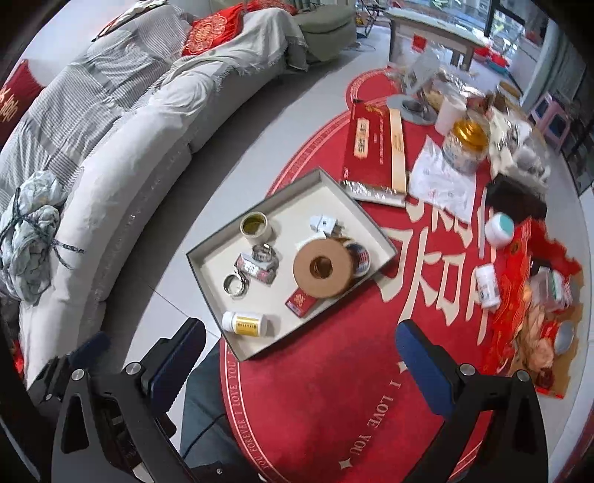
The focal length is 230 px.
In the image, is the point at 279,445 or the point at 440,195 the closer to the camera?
the point at 279,445

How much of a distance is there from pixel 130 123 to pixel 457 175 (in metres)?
1.115

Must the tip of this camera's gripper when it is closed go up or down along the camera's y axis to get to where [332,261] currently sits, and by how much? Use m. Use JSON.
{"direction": "up", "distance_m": 0.027}

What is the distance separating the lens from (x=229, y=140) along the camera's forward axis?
1.101 metres

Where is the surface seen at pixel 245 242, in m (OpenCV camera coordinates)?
(-0.095, -0.021, 0.395)

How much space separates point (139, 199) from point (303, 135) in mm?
836

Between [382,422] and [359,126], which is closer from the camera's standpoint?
[382,422]

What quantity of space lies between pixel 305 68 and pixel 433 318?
1.585 metres

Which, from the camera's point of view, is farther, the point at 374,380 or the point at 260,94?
the point at 260,94

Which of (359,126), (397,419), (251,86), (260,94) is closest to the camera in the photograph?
(397,419)

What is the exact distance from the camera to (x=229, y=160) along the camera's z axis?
1050 mm

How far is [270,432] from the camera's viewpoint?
0.280 metres

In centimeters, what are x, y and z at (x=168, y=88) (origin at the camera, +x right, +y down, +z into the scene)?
(-57.0, -72.4, 67.9)

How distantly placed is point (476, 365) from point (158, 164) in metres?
1.092

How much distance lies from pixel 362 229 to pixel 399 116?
1.077 ft

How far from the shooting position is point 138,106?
72.5cm

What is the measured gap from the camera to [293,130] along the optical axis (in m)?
1.090

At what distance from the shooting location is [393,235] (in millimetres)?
369

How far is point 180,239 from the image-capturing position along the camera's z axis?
93.0 cm

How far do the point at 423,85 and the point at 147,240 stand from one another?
48.43 inches

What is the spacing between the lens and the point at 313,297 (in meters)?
0.327

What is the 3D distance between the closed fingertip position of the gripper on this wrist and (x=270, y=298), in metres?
0.231

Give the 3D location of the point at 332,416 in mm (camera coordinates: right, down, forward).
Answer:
(50, 244, 281)

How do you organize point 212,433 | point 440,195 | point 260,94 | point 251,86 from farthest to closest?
point 260,94, point 251,86, point 440,195, point 212,433

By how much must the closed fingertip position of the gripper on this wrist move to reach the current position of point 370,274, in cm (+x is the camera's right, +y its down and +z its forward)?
(10.0, -0.8, 18.8)

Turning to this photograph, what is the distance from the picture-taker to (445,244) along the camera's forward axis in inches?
13.82

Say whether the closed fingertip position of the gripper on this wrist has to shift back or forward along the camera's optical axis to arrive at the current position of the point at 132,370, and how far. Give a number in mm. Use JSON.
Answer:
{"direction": "back", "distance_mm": 66}
